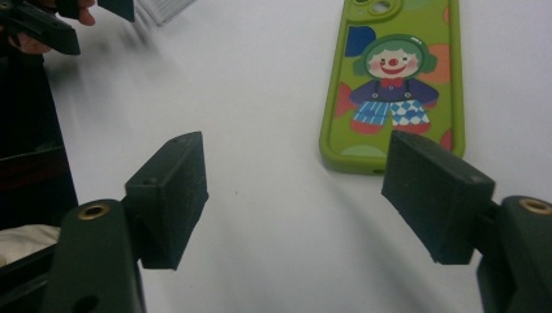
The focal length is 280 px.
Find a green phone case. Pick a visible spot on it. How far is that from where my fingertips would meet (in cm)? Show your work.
Where the fingertips would meet: at (297, 172), depth ≈ 11.2 cm
Green phone case: at (396, 90), depth ≈ 16.8 cm
Ahead = object depth − fingertip depth = 16.8 − 11.2 = 5.6 cm
Right of the fingertips ≈ 6.3 cm
Down from the fingertips ≈ -4.6 cm
Straight-line distance = √(ahead² + right² + down²) = √(5.6² + 6.3² + (-4.6)²) = 9.6 cm
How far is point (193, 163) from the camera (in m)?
0.09
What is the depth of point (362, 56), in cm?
18.7
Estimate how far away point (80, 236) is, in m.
0.06
